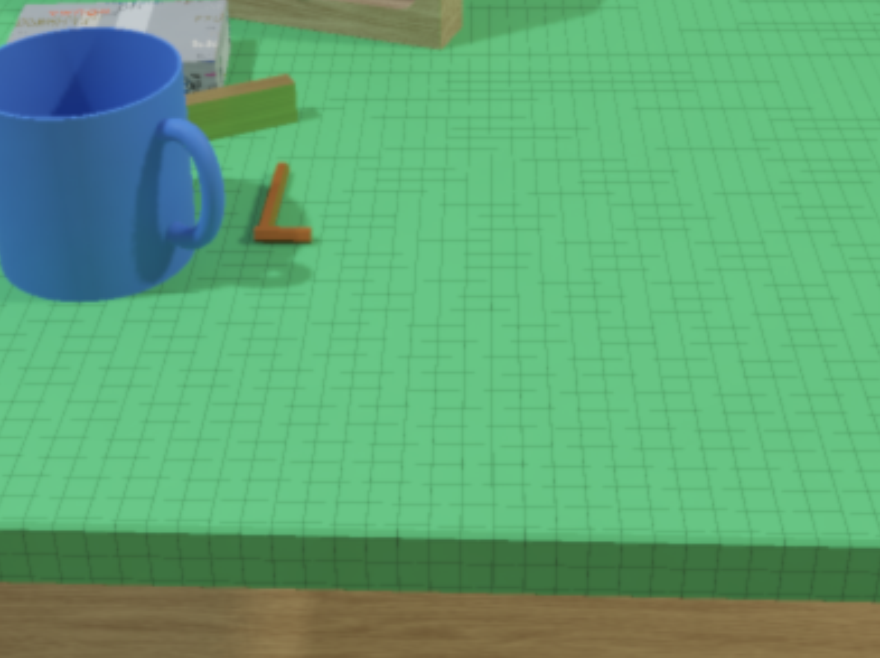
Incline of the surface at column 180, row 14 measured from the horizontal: 0 deg
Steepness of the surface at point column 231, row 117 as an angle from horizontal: 90 deg
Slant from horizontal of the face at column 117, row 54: 90 deg
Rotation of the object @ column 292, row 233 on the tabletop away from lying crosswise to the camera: 87 deg
